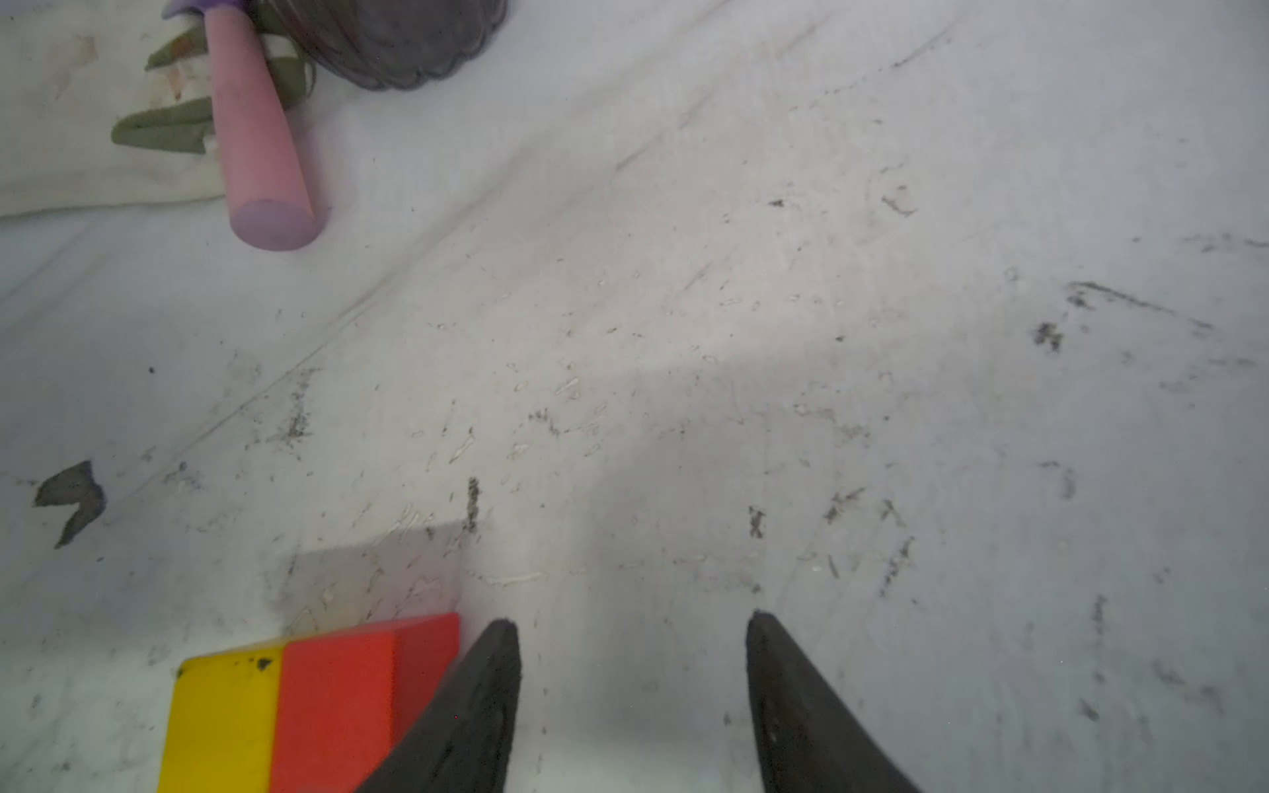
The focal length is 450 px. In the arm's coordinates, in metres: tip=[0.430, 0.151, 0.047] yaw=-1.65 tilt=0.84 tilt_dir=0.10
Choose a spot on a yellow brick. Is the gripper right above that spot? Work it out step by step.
Yellow brick: at (218, 753)
Spot straight below the gripper: (642, 619)
Gap right in the image ≈ -0.092 m
Gap up in the image ≈ -0.022 m
Image right, in the arm's axes = (cos(yaw), sin(yaw)) = (cos(-1.65), sin(-1.65)) = (-0.079, -0.997)
Image up, in the arm's axes = (-sin(yaw), cos(yaw)) = (0.997, -0.079)
Move = gap right × image right + gap up × image up = -0.092 × (-0.079, -0.997) + (-0.022) × (0.997, -0.079) = (-0.015, 0.093) m
Target = tip + move = (0.430, 0.151) + (-0.015, 0.093) = (0.415, 0.244) m
Distance to move = √((-0.015)² + 0.093²) = 0.094 m
Lined up (within 0.02 m)? 0.094 ≥ 0.02, so no
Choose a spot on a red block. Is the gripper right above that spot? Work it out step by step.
Red block: at (359, 675)
Spot straight below the gripper: (642, 619)
Gap right in the image ≈ -0.059 m
Gap up in the image ≈ -0.008 m
Image right, in the arm's axes = (cos(yaw), sin(yaw)) = (cos(-1.65), sin(-1.65)) = (-0.079, -0.997)
Image up, in the arm's axes = (-sin(yaw), cos(yaw)) = (0.997, -0.079)
Move = gap right × image right + gap up × image up = -0.059 × (-0.079, -0.997) + (-0.008) × (0.997, -0.079) = (-0.003, 0.059) m
Target = tip + move = (0.430, 0.151) + (-0.003, 0.059) = (0.427, 0.210) m
Distance to move = √((-0.003)² + 0.059²) = 0.059 m
Lined up (within 0.02 m)? 0.059 ≥ 0.02, so no
